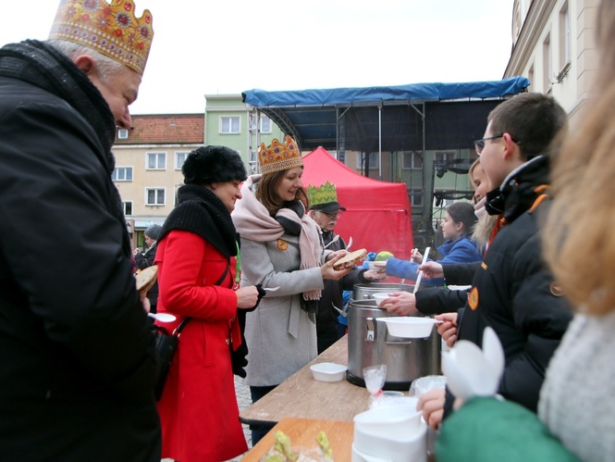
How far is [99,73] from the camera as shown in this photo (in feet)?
4.85

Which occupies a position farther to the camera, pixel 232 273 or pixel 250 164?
pixel 250 164

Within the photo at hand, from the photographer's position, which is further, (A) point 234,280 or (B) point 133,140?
(B) point 133,140

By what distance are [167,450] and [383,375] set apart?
3.60 ft

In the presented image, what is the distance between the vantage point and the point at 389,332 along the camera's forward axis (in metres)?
2.22

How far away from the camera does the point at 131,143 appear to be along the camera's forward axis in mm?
38744

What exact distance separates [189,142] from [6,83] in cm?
3872

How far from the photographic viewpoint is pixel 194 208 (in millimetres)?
2489

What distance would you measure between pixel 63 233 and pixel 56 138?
23cm

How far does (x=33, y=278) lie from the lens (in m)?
0.98

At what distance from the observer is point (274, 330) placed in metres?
2.99

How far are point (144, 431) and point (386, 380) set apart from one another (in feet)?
4.39

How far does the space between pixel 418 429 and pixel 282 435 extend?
1.48 feet

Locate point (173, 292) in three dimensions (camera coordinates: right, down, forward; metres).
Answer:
(-0.63, 0.29, 2.33)

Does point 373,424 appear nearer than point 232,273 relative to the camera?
Yes

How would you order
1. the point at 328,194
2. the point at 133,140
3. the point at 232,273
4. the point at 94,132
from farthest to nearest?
the point at 133,140 → the point at 328,194 → the point at 232,273 → the point at 94,132

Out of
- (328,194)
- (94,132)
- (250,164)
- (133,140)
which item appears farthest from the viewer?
(133,140)

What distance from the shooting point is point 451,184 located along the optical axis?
16.2m

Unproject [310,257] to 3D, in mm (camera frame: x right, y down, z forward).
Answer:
(18, 169, 3129)

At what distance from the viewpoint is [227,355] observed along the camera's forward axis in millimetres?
2589

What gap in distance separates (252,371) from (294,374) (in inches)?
14.8

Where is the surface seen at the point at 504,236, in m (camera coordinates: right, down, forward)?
(0.52, 0.01, 1.31)

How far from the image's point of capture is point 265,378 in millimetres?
2935
